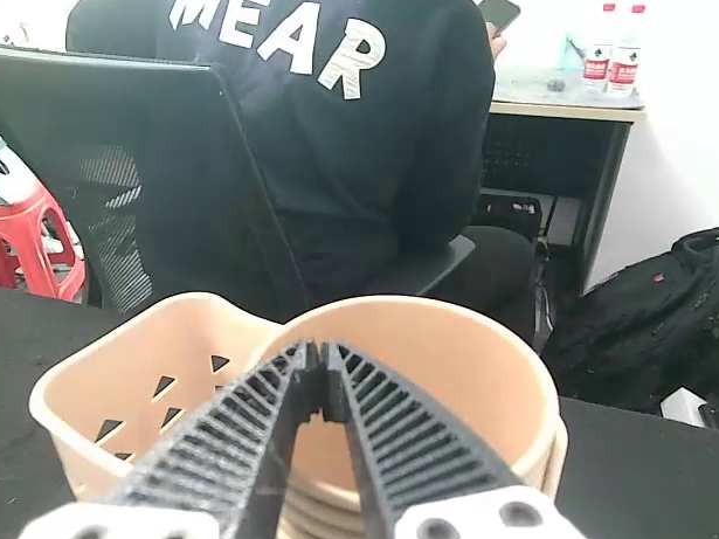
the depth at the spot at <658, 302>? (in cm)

I'd estimate 108.3 centimetres.

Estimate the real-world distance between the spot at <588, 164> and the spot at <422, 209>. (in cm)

96.9 centimetres

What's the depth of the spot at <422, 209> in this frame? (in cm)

It's about 65.7 centimetres away.

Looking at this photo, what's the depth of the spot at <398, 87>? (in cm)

The camera is 53.1 centimetres from the spot at <398, 87>.

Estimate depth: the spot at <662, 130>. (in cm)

It's about 135.1 centimetres away.

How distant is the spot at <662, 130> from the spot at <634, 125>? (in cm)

They're about 6.6 centimetres apart.

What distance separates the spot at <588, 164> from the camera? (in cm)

The spot at <588, 164> sits about 143.6 centimetres away.

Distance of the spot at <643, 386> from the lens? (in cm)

I'd estimate 109.7 centimetres.

